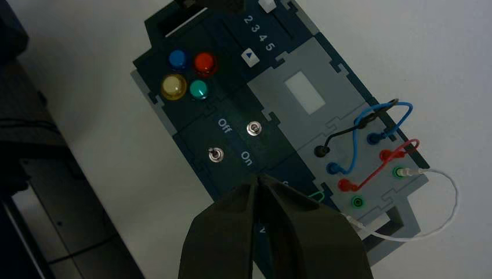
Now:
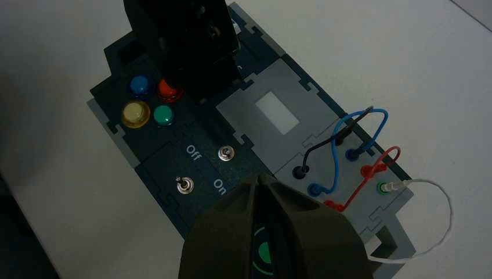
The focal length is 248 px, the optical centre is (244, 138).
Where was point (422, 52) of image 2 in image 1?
[472, 29]
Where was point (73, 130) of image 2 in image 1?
[116, 94]
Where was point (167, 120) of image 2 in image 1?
[202, 94]
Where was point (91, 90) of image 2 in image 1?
[133, 61]
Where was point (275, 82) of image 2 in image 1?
[306, 62]
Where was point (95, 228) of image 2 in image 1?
[137, 182]
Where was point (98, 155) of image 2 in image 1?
[138, 119]
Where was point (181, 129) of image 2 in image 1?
[214, 104]
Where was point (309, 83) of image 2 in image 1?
[340, 64]
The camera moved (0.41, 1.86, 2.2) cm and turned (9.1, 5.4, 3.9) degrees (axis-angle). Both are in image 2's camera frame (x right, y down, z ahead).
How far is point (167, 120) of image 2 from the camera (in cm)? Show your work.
In image 1: (202, 94)
Lens distortion: small
Without the rotation = (202, 94) rotated by (-9.1, -5.4, -3.9) degrees = (177, 137)
Parallax in y = 137 - 120 = 17 px
Pixels from centre = 137 - 138 = -1 px
Depth = (focal length * move down - pixels from centre * move ahead) / parallax = (248 * 1.86 - (-1) * 2.2) / 17 = (461.28 - (-2.2)) / 17 = 463.48 / 17 = 27.3 cm
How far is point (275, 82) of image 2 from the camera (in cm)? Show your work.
In image 1: (306, 62)
Lens distortion: small
Without the rotation = (306, 62) rotated by (-9.1, -5.4, -3.9) degrees = (276, 101)
Parallax in y = 101 - 82 = 19 px
Pixels from centre = 101 - 138 = -37 px
Depth = (focal length * move down - pixels from centre * move ahead) / parallax = (248 * 1.86 - (-37) * 2.2) / 19 = (461.28 - (-81.4)) / 19 = 542.68 / 19 = 28.6 cm
